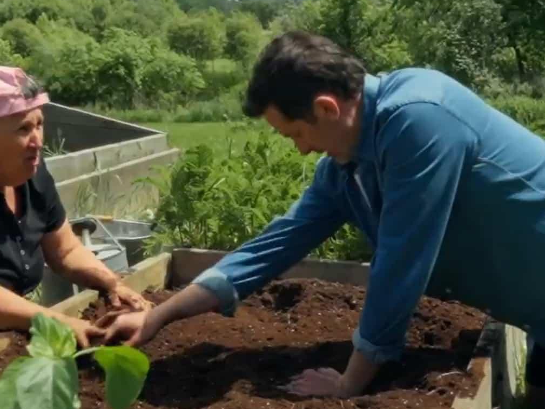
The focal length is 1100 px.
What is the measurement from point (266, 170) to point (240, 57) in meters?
39.0

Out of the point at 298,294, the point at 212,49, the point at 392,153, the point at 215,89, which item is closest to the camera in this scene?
the point at 392,153

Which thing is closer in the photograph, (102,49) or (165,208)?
(165,208)

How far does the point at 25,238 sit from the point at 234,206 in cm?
127

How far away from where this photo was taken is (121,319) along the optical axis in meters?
3.39

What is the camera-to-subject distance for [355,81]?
2912 millimetres

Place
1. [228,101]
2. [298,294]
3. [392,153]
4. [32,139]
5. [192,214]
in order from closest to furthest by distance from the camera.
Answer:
1. [392,153]
2. [32,139]
3. [298,294]
4. [192,214]
5. [228,101]

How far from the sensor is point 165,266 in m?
4.54

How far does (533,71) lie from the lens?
2887cm

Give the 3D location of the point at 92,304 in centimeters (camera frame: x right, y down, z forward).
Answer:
(-65, 36, 394)

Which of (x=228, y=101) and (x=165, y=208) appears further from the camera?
(x=228, y=101)

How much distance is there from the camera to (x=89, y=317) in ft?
12.5

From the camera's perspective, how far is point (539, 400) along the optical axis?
3.66m

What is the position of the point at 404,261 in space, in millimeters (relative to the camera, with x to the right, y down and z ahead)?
(339, 148, 2860)

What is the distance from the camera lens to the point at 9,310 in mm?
3210

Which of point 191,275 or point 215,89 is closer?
point 191,275

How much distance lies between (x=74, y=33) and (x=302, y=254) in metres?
36.5

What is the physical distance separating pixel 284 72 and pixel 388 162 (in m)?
0.36

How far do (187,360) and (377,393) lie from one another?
64 cm

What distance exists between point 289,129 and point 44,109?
6.70 m

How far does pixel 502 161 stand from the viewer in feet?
9.70

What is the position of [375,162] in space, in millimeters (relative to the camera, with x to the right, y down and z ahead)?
(275, -112, 2982)

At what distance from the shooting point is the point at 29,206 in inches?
148
